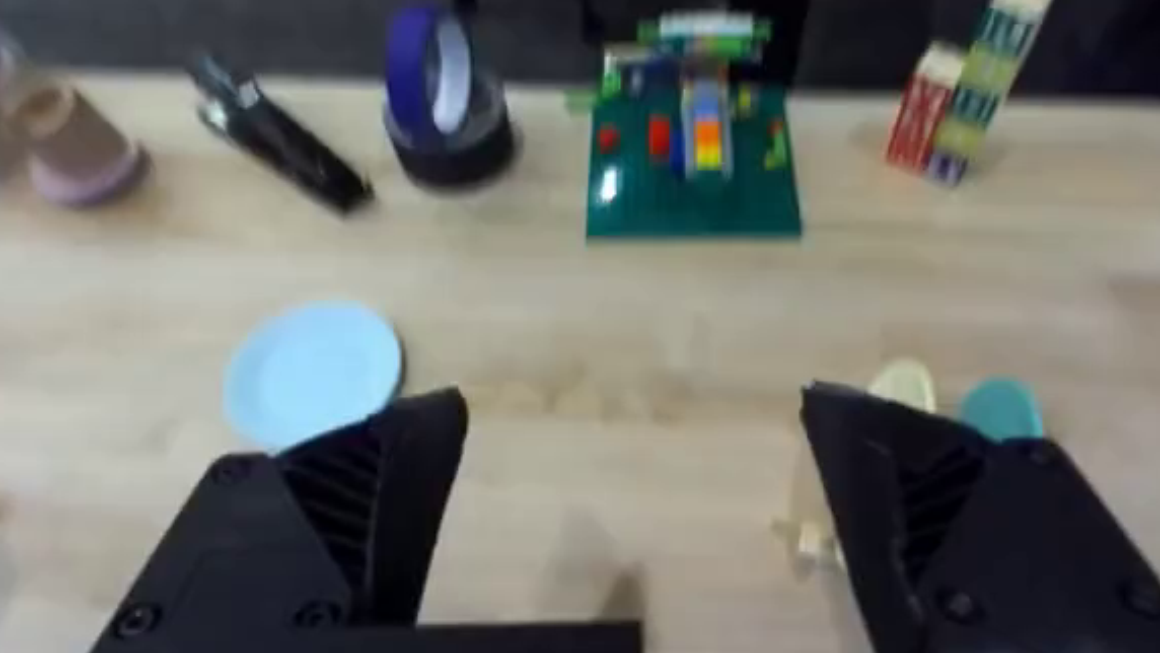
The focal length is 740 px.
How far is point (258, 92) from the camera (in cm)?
57.0
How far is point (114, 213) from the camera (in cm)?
58.2
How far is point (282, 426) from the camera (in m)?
0.47
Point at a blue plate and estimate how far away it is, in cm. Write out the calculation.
Pixel: (317, 368)
Endpoints: (225, 402), (396, 337)
Size in pixels = sqrt((396 - 225)^2 + (402 - 337)^2) = 183 px
Physical size: about 11.6 cm
Distance = focal length * physical size / size in pixels = 740 * 11.6 / 183 = 46.9 cm
